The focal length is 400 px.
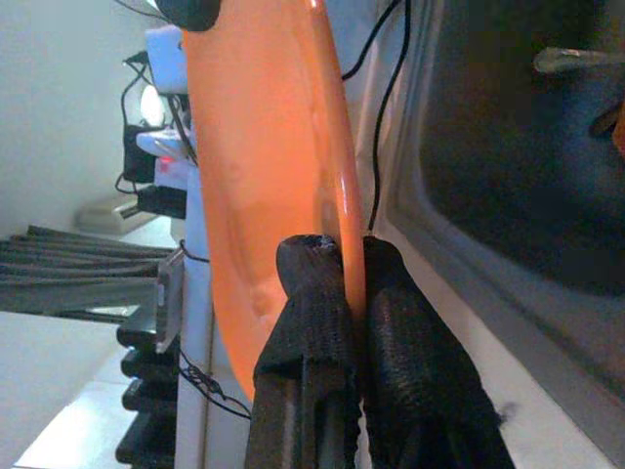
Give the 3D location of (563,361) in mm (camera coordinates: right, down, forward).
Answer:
(91, 44, 143)

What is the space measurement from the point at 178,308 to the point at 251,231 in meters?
0.342

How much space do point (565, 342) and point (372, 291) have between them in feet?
0.372

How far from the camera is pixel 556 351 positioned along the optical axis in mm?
149

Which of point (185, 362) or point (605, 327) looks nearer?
point (605, 327)

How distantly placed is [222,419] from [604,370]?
0.567m

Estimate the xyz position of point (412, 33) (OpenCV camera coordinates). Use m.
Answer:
(0.104, -0.222, 0.413)

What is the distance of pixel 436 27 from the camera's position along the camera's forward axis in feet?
1.201

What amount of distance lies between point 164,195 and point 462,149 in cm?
40.0

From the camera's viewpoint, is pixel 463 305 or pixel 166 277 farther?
pixel 166 277

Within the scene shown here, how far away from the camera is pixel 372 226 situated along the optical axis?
0.489 meters

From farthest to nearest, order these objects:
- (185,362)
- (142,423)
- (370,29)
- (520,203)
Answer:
1. (142,423)
2. (185,362)
3. (370,29)
4. (520,203)

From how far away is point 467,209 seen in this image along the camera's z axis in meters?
0.308

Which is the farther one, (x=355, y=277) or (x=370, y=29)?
(x=370, y=29)

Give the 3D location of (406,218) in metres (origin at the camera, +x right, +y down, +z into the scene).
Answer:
(0.087, -0.022, 0.374)

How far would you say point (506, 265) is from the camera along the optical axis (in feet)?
0.681

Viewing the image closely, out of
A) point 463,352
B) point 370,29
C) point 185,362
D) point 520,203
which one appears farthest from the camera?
point 185,362

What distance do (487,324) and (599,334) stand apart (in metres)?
0.072

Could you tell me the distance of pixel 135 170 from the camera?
0.539 m

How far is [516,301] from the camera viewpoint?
0.183 m

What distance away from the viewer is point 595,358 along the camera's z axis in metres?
0.130

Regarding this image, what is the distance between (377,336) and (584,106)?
0.410 metres

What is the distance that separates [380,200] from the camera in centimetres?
48.1
